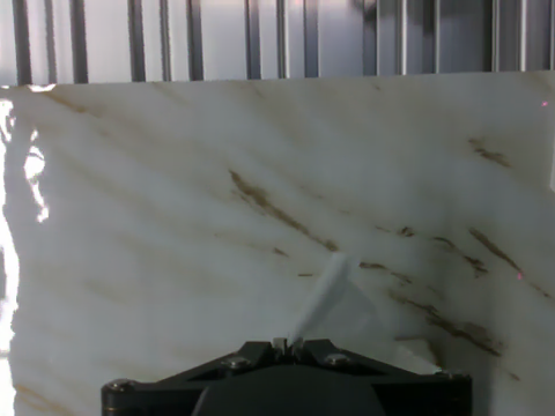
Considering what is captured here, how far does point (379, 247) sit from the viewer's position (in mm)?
355

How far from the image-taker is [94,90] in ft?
1.166

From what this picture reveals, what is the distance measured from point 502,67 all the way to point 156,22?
0.231 m

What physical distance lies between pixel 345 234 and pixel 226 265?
0.278ft

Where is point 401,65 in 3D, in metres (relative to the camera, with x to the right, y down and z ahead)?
(0.083, -0.095, 0.344)

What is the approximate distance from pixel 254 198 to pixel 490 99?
17.0 cm

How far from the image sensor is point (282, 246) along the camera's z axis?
359mm

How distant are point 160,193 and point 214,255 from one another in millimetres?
56

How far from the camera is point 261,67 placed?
0.350 m

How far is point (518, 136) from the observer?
342 millimetres

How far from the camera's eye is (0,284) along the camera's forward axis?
372 mm

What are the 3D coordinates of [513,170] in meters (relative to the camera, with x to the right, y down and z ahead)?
(0.158, -0.025, 0.344)

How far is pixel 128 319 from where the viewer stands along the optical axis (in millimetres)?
370

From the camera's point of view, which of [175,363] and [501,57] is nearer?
[501,57]

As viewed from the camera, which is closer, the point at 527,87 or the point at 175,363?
the point at 527,87

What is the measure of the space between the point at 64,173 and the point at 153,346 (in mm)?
133

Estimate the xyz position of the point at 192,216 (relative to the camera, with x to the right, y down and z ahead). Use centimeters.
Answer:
(-5.8, 0.6, 36.0)

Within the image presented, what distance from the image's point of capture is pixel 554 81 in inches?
13.26

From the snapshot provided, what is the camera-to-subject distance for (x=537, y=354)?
0.356 m

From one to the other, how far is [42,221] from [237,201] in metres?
0.135
